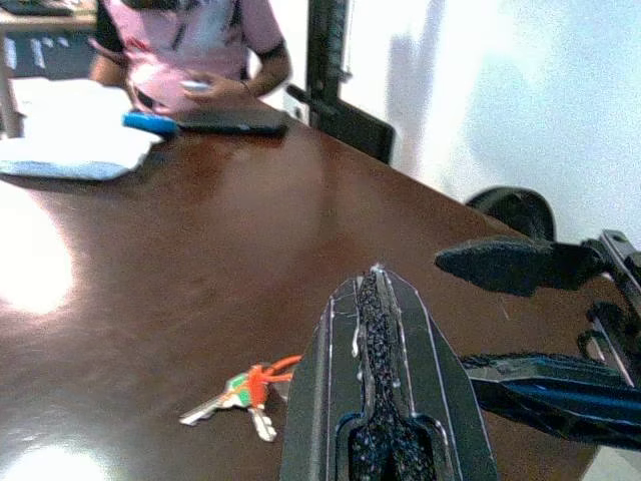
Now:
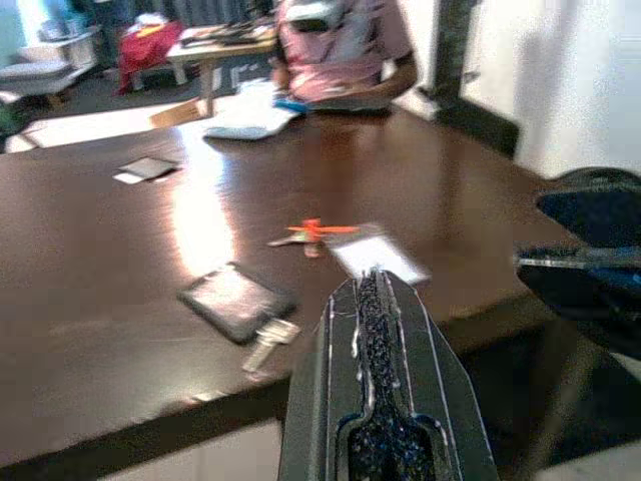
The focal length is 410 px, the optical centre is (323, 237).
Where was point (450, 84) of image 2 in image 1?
[327, 85]
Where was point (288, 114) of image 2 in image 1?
[150, 139]
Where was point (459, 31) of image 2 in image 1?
[336, 25]
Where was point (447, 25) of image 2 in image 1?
[324, 17]
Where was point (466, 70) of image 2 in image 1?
[342, 70]
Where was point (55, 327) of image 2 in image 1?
out of view
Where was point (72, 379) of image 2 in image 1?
out of view
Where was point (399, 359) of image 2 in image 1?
on the gripper
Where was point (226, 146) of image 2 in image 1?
[55, 192]
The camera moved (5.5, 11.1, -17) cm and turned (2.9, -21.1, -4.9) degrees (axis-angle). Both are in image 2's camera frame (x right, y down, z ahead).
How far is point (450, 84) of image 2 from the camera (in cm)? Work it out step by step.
Same point in image 1: (327, 85)
Lens distortion: small
Corrected for the turn = (327, 85) rotated by (-2.9, 21.1, 4.9) degrees = (498, 105)
Disparity in x = 498 - 450 = 48 px
Pixels from centre = 498 - 323 = 175 px
Depth = (focal length × move right - pixels from centre × move ahead) / disparity = (410 × 5.5 - 175 × (-17)) / 48 = (2255 - (-2975)) / 48 = 5230 / 48 = 109.0 cm
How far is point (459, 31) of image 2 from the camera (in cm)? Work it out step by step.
Same point in image 1: (336, 25)
Lens distortion: small
Corrected for the turn = (336, 25) rotated by (-2.9, 21.1, 4.9) degrees = (513, 41)
Disparity in x = 513 - 459 = 54 px
Pixels from centre = 513 - 323 = 190 px
Depth = (focal length × move right - pixels from centre × move ahead) / disparity = (410 × 5.5 - 190 × (-17)) / 54 = (2255 - (-3230)) / 54 = 5485 / 54 = 101.6 cm
